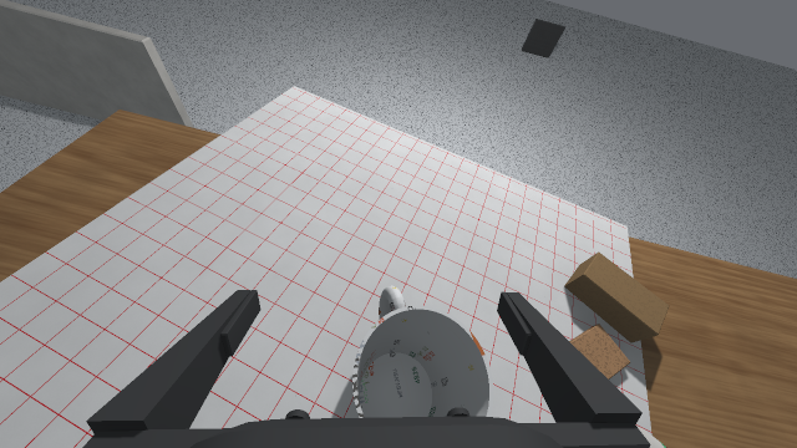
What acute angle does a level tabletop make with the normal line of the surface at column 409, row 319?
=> 4 deg
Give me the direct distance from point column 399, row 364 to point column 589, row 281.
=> 21 cm
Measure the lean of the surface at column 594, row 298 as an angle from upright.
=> 0 deg
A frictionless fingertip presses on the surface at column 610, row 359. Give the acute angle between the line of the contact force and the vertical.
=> 0 deg
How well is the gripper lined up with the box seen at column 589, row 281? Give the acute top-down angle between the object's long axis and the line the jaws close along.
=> 48 deg
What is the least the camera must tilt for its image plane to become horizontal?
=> 37 deg
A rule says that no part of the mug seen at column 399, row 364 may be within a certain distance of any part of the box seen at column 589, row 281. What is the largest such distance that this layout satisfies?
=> 18 cm
